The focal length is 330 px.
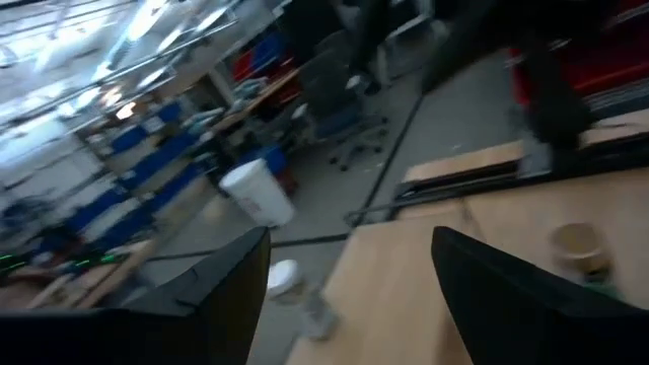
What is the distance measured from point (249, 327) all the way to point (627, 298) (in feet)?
1.69

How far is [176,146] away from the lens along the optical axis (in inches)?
164.25

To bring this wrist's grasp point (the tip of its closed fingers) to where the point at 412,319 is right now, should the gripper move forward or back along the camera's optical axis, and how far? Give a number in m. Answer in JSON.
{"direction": "forward", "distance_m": 0.260}

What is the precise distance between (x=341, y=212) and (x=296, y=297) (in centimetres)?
230.9

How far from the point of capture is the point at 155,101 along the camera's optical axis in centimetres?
412.2

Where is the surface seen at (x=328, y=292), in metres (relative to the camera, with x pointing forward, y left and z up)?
(0.482, -0.002, -0.157)

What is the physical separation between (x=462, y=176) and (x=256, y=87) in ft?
12.47

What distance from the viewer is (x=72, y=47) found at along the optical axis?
14.557 ft

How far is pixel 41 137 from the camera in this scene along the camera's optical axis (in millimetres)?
3971

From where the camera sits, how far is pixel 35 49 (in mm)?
4214

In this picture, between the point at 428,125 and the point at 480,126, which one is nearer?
the point at 480,126

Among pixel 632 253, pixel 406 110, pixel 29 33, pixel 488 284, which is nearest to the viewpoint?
pixel 488 284

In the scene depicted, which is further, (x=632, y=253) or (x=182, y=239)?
(x=182, y=239)

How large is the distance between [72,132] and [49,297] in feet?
9.49

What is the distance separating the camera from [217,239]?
3716 mm

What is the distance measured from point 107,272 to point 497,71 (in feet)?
11.99

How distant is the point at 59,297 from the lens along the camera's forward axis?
2.10 meters

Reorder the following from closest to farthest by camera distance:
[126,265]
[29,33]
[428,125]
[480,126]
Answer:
[126,265]
[480,126]
[428,125]
[29,33]

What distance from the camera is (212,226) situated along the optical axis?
419.0cm

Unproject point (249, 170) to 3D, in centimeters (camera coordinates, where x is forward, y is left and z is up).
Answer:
(286.7, 66.8, 13.0)

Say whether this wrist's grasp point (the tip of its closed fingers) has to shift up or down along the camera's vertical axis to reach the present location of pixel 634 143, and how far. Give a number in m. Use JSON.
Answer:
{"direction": "up", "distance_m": 0.093}

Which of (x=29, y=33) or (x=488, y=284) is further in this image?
(x=29, y=33)

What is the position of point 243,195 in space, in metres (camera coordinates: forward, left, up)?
(2.928, 0.737, -0.084)

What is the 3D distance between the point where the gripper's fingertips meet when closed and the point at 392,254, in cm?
38.4

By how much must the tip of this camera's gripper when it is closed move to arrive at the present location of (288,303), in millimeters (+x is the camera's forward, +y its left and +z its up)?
(276, 55, -120)

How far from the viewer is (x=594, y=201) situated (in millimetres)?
535

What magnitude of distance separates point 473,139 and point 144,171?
379.0cm
